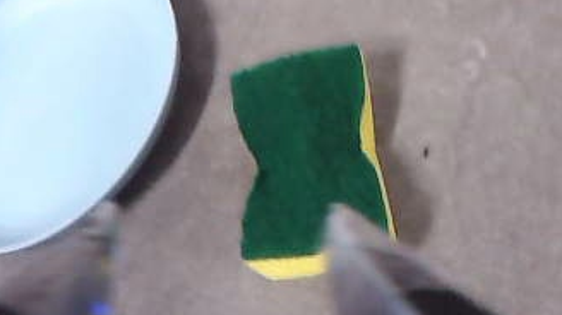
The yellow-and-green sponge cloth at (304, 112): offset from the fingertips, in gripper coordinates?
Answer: right: 0.038 m, down: 0.072 m, forward: 0.216 m
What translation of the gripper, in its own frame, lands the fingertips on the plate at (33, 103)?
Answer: left: 0.118 m, down: 0.115 m, forward: 0.328 m
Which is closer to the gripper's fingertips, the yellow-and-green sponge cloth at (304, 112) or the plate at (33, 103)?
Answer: yellow-and-green sponge cloth
